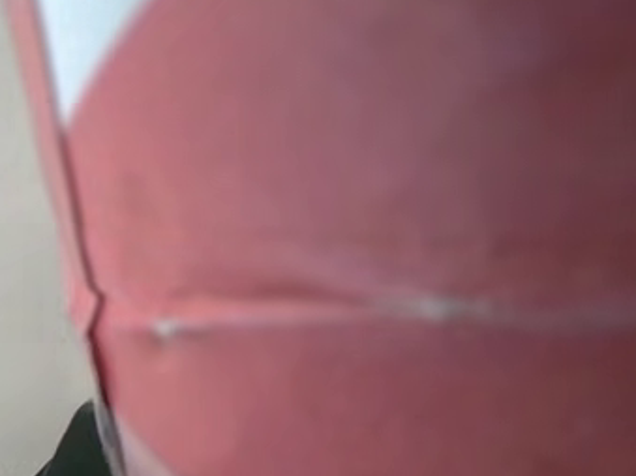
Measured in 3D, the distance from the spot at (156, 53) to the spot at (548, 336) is 33 millimeters.
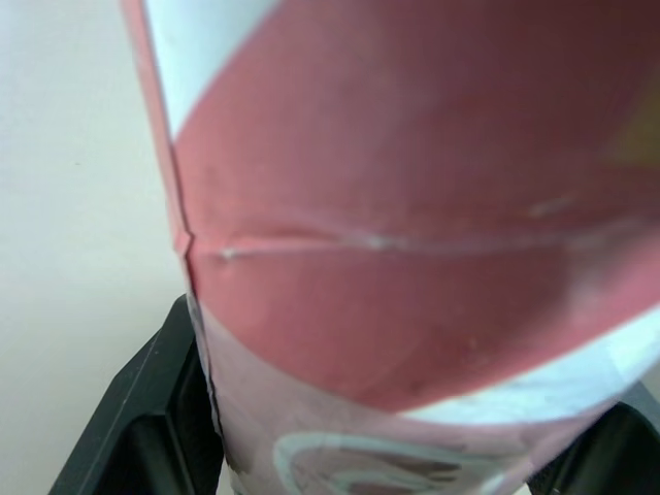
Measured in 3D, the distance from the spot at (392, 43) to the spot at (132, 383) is 66 millimeters.
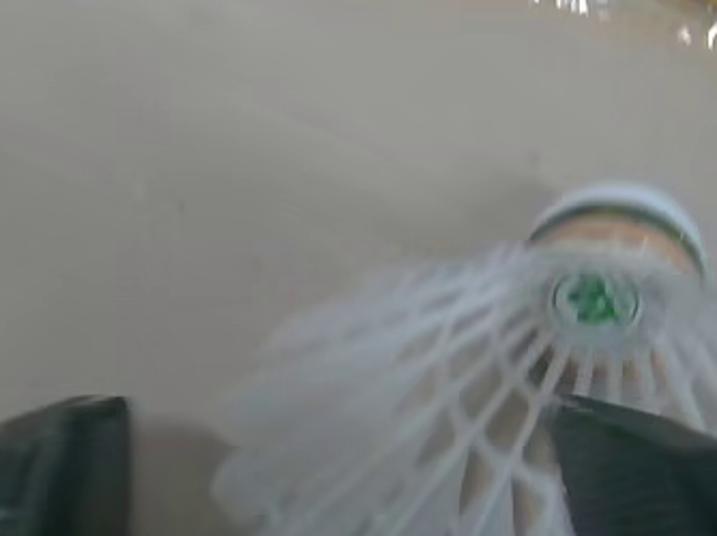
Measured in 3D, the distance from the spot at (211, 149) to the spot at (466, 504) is 73 millimeters.
